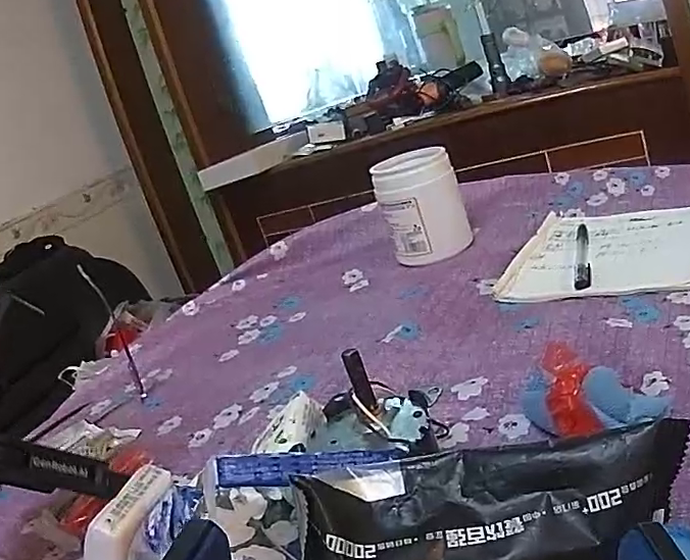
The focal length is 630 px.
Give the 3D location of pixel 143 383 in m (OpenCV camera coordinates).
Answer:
(-0.205, 0.099, 0.606)

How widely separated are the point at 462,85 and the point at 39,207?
1256 mm

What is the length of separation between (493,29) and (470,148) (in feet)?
1.053

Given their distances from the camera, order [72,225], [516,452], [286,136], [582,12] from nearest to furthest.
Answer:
[516,452] → [582,12] → [286,136] → [72,225]

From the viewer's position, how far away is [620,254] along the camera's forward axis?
0.494 meters

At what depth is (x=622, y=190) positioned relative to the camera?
25.40 inches

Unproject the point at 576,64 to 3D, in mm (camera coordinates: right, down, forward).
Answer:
(475, -471, 1217)

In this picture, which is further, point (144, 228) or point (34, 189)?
point (144, 228)

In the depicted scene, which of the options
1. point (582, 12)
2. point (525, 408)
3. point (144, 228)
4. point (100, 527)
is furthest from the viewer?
point (144, 228)

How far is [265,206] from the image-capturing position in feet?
5.370

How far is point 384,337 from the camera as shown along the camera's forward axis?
50.6 cm

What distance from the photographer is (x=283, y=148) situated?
5.084 feet

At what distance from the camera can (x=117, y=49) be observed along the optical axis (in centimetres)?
173.9

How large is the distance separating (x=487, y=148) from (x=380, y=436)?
110.5 centimetres

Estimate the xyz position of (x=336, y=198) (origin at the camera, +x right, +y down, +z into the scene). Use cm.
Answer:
(-2.3, -19.5, 149.4)

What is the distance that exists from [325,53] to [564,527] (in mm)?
1603

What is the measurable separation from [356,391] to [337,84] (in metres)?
1.473

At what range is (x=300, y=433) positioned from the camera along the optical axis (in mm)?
302

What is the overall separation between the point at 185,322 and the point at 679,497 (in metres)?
0.579

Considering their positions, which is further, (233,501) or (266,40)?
(266,40)

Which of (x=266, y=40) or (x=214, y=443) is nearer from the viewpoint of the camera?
(x=214, y=443)

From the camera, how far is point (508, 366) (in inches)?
15.24

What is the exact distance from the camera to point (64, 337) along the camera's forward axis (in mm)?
1472
